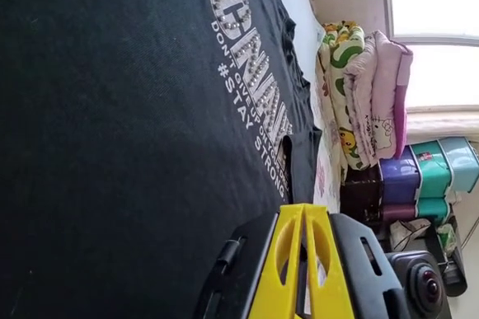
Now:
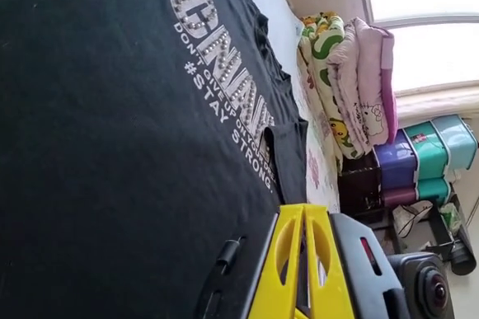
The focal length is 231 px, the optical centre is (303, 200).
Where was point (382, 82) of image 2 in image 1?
[396, 97]
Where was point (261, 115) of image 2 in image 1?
[282, 123]
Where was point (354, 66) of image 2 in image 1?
[370, 79]
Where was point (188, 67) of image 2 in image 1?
[221, 69]
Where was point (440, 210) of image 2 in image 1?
[437, 230]
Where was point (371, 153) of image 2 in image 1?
[376, 166]
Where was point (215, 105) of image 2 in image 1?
[242, 110]
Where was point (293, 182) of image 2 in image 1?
[303, 191]
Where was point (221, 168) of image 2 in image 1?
[243, 176]
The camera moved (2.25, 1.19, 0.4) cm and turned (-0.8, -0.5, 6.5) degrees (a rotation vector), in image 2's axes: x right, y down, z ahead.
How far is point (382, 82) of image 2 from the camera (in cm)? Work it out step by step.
Same point in image 1: (396, 97)
Lens distortion: too large to triangulate
Depth ≈ 121.5 cm
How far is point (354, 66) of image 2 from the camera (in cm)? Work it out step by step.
Same point in image 1: (370, 79)
Lens distortion: too large to triangulate
Depth ≈ 114.3 cm
